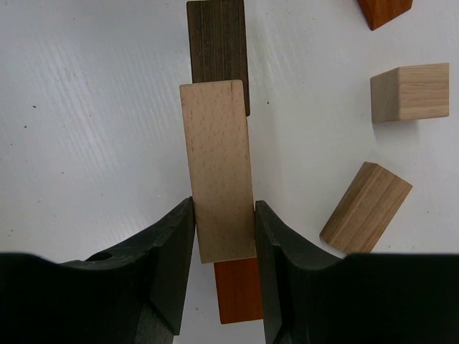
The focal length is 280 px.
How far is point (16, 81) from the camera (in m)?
0.167
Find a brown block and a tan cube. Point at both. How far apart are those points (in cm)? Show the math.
Brown block: at (368, 206), depth ~ 17.5 cm
Tan cube: at (407, 93), depth ~ 15.4 cm
Offset in the image plane ~ 6.6 cm
Depth offset = 17.5 - 15.4 = 2.1 cm
Total distance = sqrt(offset in the image plane**2 + depth offset**2) = sqrt(6.6**2 + 2.1**2) = 6.9 cm
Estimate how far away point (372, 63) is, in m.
0.179
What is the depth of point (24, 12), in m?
0.163
